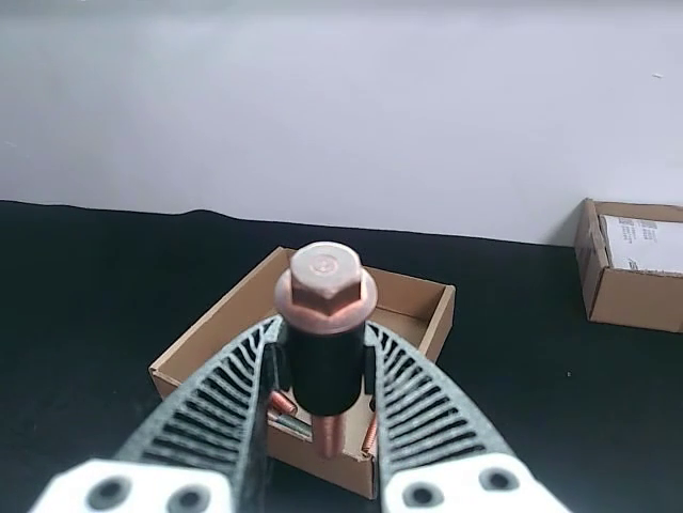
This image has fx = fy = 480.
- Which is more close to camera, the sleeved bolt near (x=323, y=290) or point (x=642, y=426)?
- The sleeved bolt near (x=323, y=290)
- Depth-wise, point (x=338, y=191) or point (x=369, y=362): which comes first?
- Point (x=369, y=362)
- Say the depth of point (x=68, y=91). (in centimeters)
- 51.3 cm
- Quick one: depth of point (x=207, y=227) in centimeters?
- 53.4 cm
